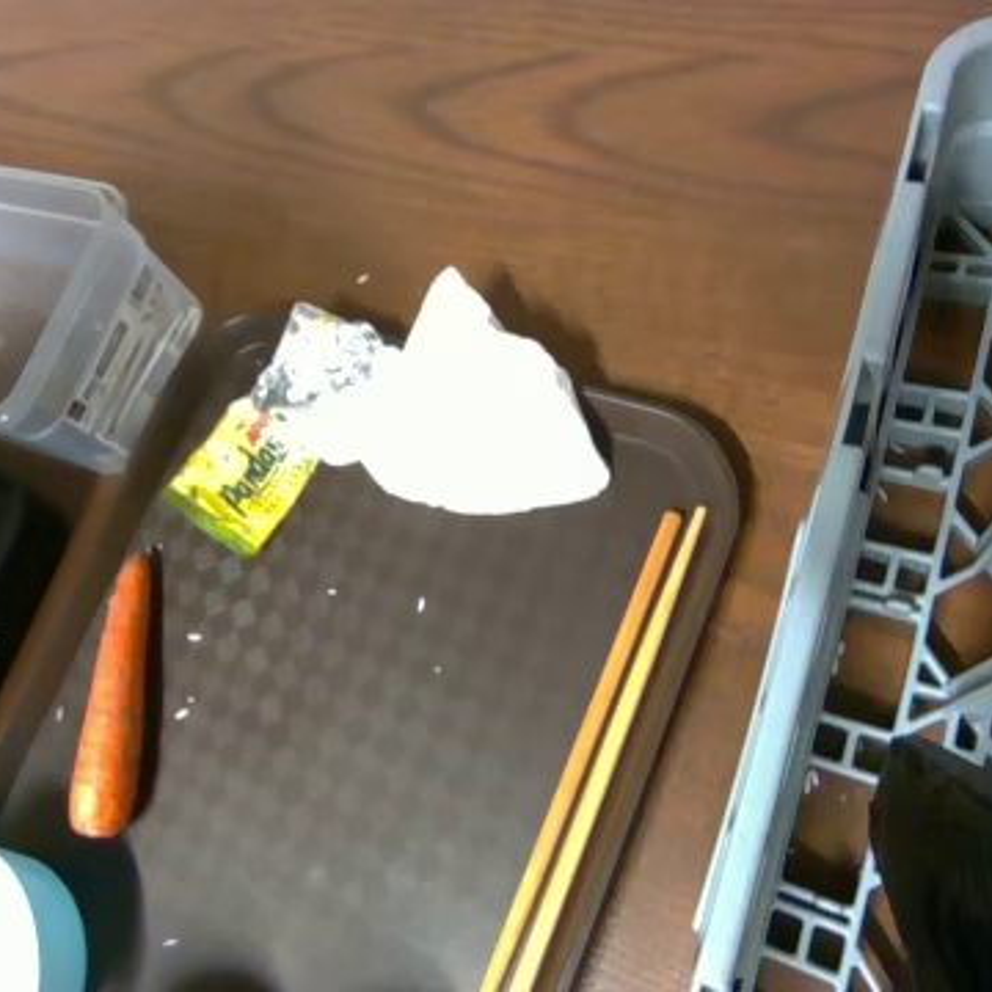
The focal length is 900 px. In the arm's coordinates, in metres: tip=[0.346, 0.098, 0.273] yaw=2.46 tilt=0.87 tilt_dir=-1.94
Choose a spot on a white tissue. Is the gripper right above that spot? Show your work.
White tissue: at (461, 425)
Spot straight below the gripper: (677, 843)
Error right in the picture ≈ -0.073 m
Error up in the picture ≈ 0.173 m
Picture right, in the arm's axes = (cos(yaw), sin(yaw)) = (cos(2.46), sin(2.46)) = (-0.777, 0.630)
Picture up, in the arm's axes = (-sin(yaw), cos(yaw)) = (-0.630, -0.777)
Move = error right × picture right + error up × picture up = -0.073 × (-0.777, 0.630) + 0.173 × (-0.630, -0.777) = (-0.052, -0.180) m
Goal = tip + move = (0.346, 0.098) + (-0.052, -0.180) = (0.294, -0.082) m
Length of the move = √((-0.052)² + (-0.180)²) = 0.187 m
Lined up (within 0.02 m)? 0.187 ≥ 0.02, so no
